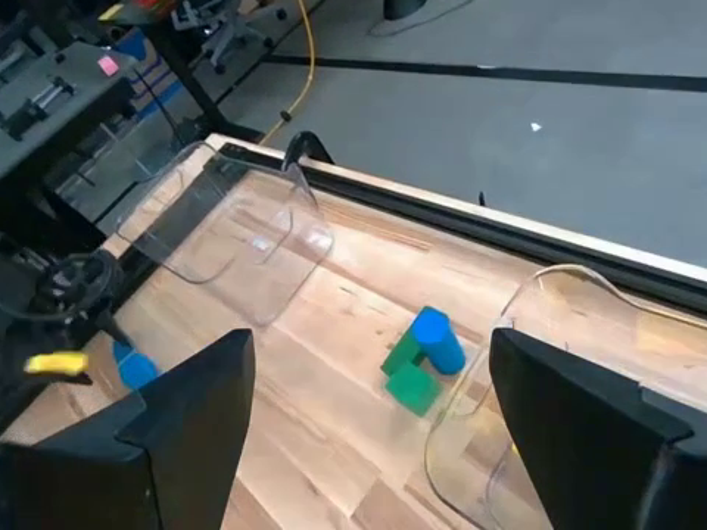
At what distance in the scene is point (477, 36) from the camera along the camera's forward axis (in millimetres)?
2341

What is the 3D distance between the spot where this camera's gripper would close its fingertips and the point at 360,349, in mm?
371

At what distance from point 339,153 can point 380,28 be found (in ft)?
3.558

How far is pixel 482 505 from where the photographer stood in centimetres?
35.2

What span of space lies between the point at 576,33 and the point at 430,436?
216.9 centimetres

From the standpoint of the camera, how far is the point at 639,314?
38.8 centimetres

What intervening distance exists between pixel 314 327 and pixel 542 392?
43.8 cm

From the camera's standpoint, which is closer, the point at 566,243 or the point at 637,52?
the point at 566,243

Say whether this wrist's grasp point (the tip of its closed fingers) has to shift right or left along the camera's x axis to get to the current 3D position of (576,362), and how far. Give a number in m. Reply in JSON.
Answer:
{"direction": "right", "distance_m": 0.034}

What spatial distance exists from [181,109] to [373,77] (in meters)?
1.433

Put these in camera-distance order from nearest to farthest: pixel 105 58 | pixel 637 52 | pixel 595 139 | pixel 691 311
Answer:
pixel 691 311, pixel 105 58, pixel 595 139, pixel 637 52

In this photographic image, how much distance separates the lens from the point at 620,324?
0.390 metres

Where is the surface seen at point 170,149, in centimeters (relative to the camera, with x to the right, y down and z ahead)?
(-115.2, -72.5, 296.4)

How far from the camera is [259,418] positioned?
18.62 inches

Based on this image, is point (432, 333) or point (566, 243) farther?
point (566, 243)

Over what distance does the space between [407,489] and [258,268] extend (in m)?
0.328

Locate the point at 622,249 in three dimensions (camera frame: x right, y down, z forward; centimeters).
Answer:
(23.0, -1.3, 42.0)

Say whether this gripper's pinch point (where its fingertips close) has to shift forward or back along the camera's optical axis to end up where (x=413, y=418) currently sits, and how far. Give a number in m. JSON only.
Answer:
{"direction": "forward", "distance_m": 0.302}

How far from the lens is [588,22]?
205.1cm

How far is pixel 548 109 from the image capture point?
183.3cm

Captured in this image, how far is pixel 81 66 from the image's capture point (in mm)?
1003

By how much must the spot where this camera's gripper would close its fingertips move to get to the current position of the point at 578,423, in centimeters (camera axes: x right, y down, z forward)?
(2.9, 0.6, -3.3)

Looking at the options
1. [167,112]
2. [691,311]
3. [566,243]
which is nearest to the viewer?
[691,311]

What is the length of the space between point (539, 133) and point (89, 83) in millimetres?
1478

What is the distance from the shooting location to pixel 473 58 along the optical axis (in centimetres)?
224.5

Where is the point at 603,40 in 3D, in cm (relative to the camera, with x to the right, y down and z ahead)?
(99.2, -89.6, 194.6)

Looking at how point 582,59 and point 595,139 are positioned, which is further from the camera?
point 582,59
